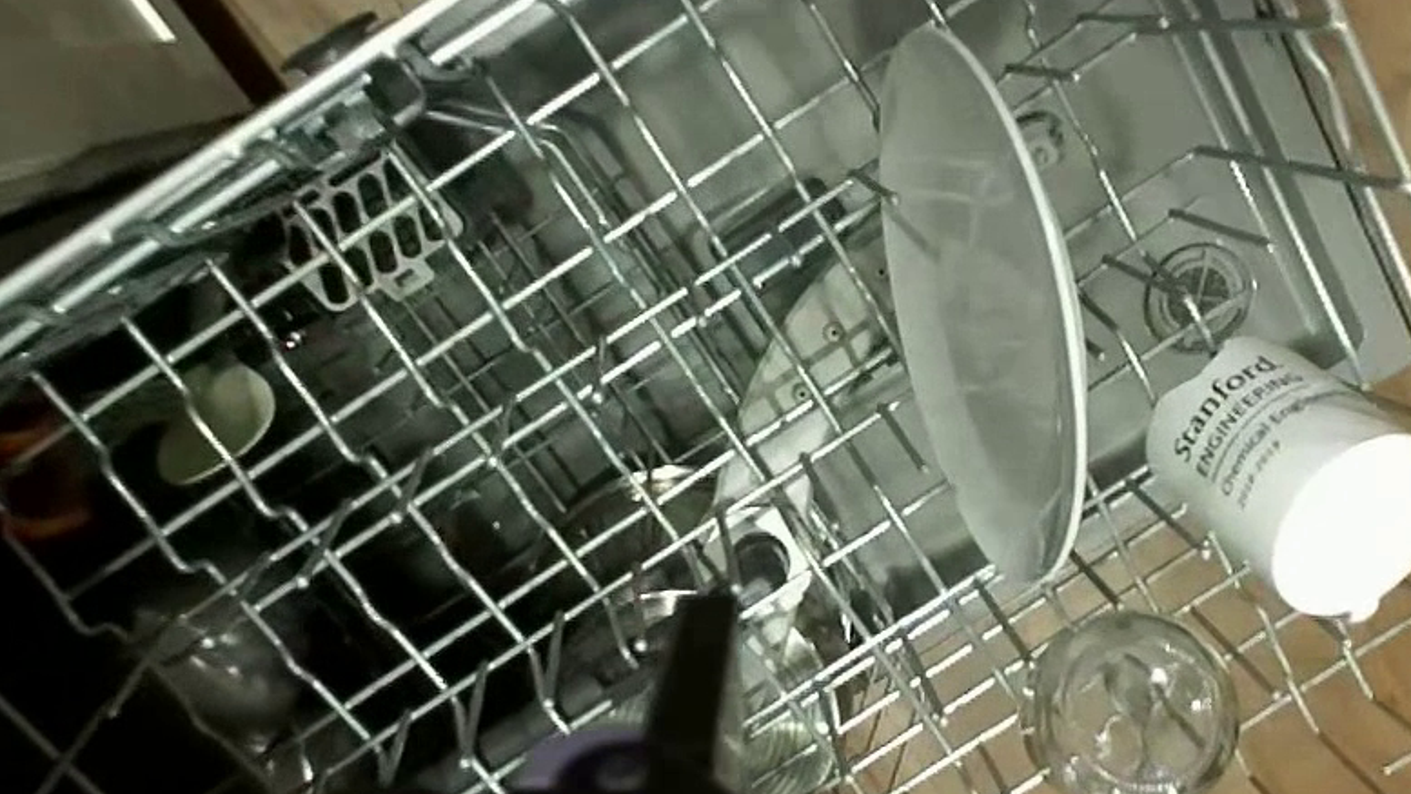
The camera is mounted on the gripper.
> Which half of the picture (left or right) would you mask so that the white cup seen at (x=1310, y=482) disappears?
Right
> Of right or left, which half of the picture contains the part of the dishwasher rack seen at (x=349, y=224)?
Left
